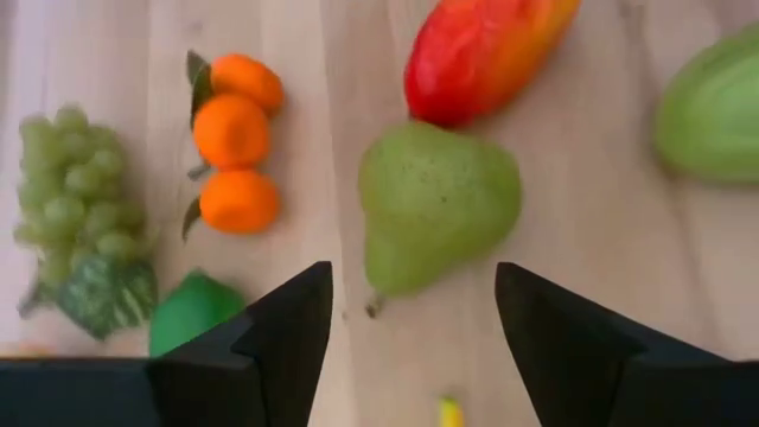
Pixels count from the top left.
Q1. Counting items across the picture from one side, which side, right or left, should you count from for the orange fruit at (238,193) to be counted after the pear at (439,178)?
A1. Right

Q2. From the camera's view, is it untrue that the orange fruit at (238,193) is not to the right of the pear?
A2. No

